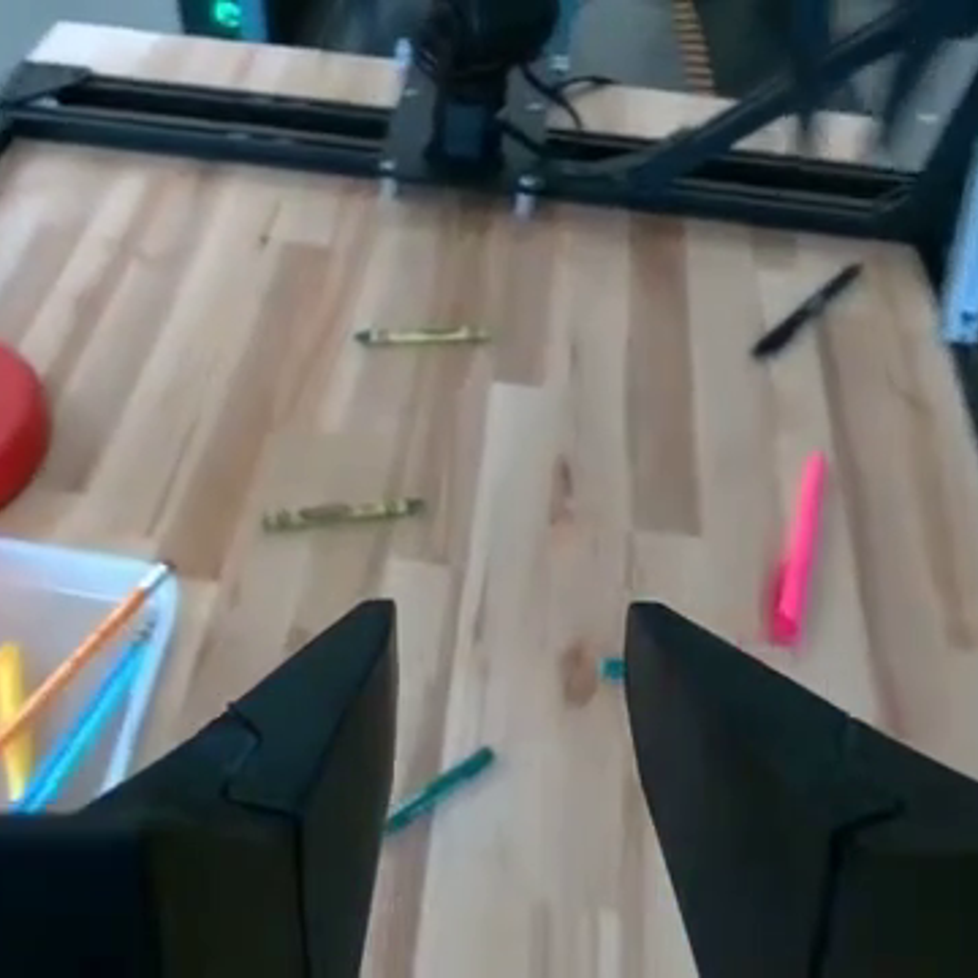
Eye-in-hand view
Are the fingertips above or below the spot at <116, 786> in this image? above
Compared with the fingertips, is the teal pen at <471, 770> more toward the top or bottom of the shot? bottom
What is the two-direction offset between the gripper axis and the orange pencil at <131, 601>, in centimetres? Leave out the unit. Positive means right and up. [-17.0, -14.7]
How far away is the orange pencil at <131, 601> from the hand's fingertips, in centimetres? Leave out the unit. 37.8
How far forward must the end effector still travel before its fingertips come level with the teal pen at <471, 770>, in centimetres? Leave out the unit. 25.4
